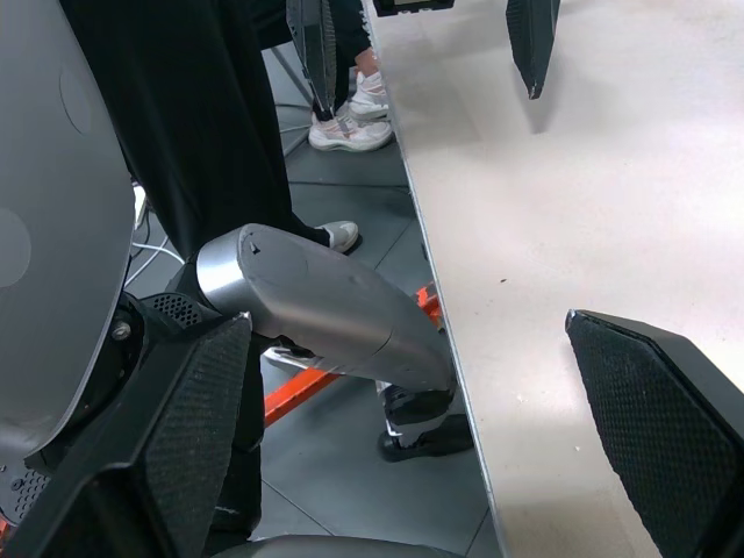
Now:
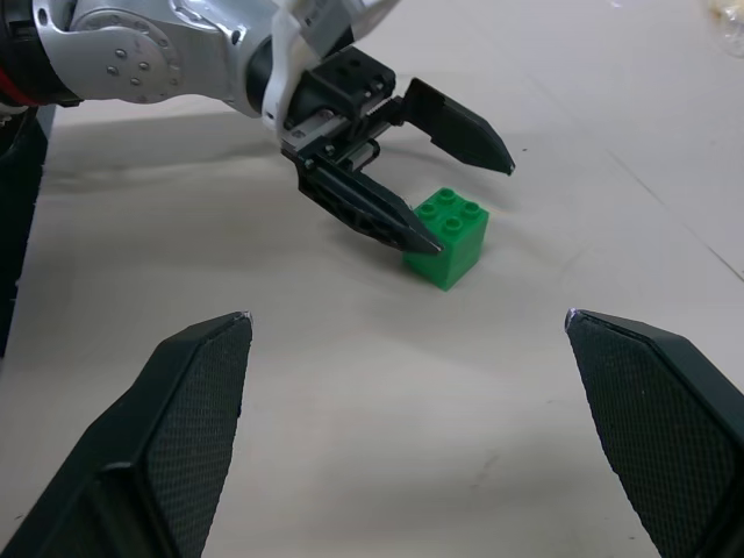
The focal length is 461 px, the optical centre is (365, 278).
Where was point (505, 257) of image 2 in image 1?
out of view
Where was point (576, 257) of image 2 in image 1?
out of view
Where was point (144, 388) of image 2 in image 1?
on the gripper
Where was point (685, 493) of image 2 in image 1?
on the gripper
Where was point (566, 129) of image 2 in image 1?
out of view
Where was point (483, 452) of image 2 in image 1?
out of view
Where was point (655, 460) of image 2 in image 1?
on the gripper
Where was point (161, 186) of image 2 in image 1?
out of view
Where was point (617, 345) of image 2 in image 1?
on the gripper
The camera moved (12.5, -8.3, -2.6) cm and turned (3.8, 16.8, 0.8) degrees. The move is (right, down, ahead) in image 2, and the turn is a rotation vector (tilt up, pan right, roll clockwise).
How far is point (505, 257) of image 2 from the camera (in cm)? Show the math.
In image 1: out of view, so can't triangulate
Depth by eye ≈ 25.5 cm
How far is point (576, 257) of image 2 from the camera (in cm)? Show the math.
In image 1: out of view, so can't triangulate
Depth by eye ≈ 25.5 cm
